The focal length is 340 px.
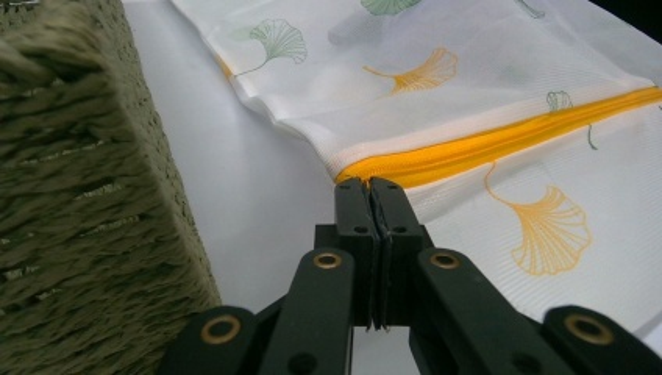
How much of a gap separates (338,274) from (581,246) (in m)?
0.167

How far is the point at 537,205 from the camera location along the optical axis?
186mm

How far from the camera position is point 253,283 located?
15.0 cm

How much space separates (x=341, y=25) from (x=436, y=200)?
176 millimetres

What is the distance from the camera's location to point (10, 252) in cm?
6.2

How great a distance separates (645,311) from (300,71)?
0.795 ft

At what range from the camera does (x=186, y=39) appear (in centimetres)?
30.2

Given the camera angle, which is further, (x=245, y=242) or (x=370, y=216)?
(x=245, y=242)

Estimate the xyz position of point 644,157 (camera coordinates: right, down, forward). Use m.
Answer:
(0.198, -0.019, 0.213)

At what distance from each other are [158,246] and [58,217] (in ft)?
0.067

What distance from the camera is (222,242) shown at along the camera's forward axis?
0.163 m

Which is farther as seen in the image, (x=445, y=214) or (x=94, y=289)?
(x=445, y=214)

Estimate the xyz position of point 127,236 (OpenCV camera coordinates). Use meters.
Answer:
(-0.043, 0.010, 0.072)

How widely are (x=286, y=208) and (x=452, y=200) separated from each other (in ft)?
0.286

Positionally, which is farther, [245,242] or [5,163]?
[245,242]

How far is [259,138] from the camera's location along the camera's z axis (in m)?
0.216

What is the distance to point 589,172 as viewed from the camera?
20.3 cm

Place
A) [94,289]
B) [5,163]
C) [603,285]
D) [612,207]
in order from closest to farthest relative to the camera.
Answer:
1. [5,163]
2. [94,289]
3. [603,285]
4. [612,207]

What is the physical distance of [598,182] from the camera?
0.201 m

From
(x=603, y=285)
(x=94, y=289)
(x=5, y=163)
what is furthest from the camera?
(x=603, y=285)

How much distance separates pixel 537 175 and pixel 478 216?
0.050 meters

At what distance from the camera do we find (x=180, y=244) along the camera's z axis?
0.267ft

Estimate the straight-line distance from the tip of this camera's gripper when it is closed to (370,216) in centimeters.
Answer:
2.5

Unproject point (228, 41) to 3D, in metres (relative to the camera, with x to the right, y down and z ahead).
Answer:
(-0.088, -0.125, 0.288)

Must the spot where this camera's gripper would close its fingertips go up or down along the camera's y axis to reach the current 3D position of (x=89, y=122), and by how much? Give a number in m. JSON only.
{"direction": "up", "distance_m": 0.018}

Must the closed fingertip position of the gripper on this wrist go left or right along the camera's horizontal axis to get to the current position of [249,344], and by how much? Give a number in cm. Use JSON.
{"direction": "left", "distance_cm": 2.3}

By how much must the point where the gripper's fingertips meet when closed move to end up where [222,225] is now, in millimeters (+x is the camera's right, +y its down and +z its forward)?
(-64, 12, 56)
